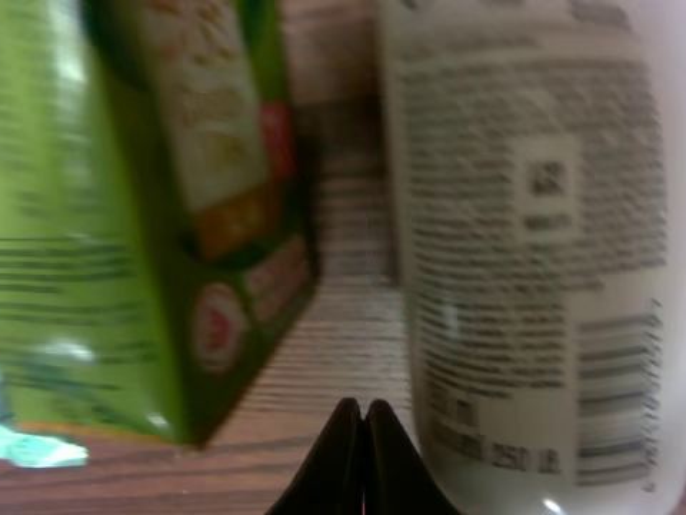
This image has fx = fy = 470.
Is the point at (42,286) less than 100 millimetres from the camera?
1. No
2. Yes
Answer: 2.
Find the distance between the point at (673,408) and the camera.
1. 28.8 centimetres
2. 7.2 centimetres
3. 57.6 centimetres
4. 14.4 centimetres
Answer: 2.
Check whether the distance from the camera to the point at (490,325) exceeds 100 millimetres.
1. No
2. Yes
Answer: 1.
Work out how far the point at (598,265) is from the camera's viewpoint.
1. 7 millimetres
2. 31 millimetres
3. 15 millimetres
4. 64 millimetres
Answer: 4.
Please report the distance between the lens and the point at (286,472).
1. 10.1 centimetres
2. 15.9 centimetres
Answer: 2.
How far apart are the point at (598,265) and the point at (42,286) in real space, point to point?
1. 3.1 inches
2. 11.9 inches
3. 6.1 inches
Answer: 1.
